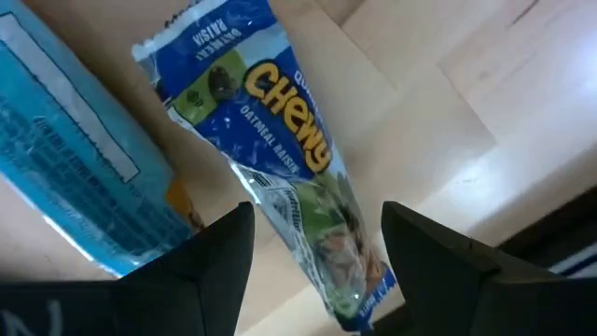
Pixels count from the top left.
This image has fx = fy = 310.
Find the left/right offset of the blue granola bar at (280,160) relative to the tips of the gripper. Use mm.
15 mm to the left
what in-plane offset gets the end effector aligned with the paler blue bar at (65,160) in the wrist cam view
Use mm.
68 mm to the left, then 31 mm up
